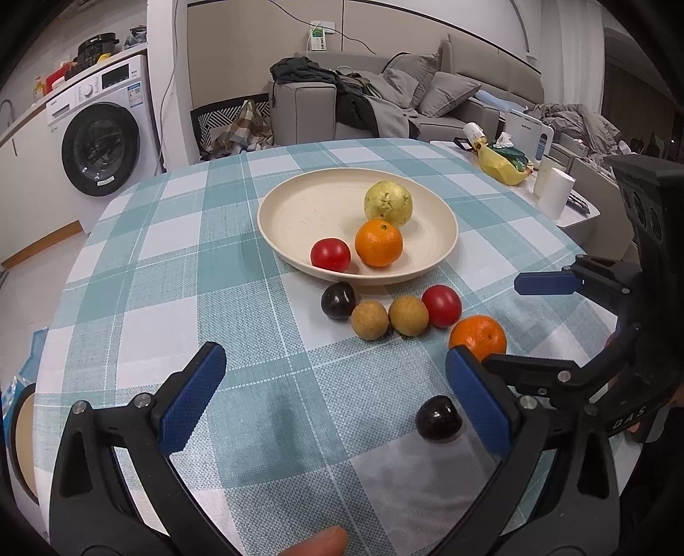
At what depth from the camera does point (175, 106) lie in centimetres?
123.0

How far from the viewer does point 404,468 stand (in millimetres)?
133

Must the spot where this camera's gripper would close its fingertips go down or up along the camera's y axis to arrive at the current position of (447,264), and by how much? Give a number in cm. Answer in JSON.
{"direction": "up", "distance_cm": 3.9}

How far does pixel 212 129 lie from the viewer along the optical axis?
2.092m

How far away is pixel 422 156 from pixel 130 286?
0.624 m

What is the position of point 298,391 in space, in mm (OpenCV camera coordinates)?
(-27, 90, 176)

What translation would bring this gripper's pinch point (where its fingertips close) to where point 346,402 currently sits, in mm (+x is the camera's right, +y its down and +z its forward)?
(9, 61, 41)

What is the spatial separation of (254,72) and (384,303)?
2712 mm

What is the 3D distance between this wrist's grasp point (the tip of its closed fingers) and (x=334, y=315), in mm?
87

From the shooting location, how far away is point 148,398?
2.49 inches

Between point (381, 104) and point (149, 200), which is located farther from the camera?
point (381, 104)

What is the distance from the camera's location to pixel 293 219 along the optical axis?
331mm

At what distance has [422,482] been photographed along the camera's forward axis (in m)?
0.124

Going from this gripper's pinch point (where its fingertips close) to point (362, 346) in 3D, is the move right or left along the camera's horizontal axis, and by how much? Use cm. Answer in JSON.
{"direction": "right", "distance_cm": 2.3}

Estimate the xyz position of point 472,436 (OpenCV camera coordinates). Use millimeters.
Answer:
(101, 125, 145)

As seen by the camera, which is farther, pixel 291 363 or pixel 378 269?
pixel 378 269

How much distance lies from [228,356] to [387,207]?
0.217 metres

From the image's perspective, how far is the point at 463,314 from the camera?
0.231 metres

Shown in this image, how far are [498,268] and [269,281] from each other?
269 millimetres

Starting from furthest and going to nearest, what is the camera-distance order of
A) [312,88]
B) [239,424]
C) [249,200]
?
1. [312,88]
2. [249,200]
3. [239,424]

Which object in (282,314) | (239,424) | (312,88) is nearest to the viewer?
(239,424)

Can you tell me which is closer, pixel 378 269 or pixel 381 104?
pixel 378 269

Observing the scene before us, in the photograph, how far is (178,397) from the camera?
69mm

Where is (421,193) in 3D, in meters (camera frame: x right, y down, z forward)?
(0.122, -0.106, 0.349)

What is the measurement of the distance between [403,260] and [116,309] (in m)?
0.326

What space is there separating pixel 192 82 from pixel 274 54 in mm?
837

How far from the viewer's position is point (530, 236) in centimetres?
34.1
